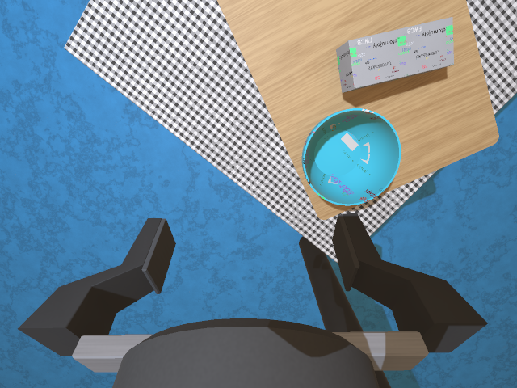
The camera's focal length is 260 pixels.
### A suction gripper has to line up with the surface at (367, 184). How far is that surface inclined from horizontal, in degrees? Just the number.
72

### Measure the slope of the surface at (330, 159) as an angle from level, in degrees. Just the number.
0

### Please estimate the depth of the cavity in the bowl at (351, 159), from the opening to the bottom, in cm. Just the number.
6

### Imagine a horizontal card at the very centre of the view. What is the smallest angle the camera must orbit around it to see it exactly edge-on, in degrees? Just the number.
74

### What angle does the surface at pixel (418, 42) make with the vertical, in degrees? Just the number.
82

